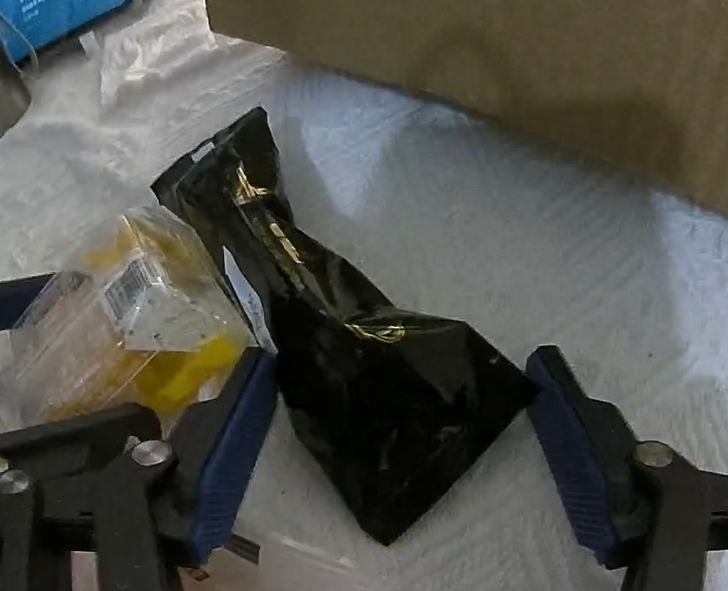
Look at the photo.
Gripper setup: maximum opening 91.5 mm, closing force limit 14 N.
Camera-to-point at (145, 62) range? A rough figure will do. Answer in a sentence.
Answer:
The point at (145, 62) appears at a camera distance of 28 cm.
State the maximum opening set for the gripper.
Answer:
The gripper's maximum opening is set to 91.5 mm.
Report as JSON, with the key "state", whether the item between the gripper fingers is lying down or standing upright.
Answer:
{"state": "lying down"}
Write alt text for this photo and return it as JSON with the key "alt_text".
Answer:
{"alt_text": "A shiny black package with gold markings lies on a white surface between two gripper fingers, beside clear packaging with yellow contents and a brown cardboard surface."}
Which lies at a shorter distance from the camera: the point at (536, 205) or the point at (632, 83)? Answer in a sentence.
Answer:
In the comparison between the point at (536, 205) and the point at (632, 83), the closer to the camera is the point at (632, 83).
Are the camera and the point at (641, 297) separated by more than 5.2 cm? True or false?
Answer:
true
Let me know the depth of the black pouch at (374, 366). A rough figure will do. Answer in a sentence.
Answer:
From where the picture was taken, the black pouch at (374, 366) is about 11 cm away.
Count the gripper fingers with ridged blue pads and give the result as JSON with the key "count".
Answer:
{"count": 2}
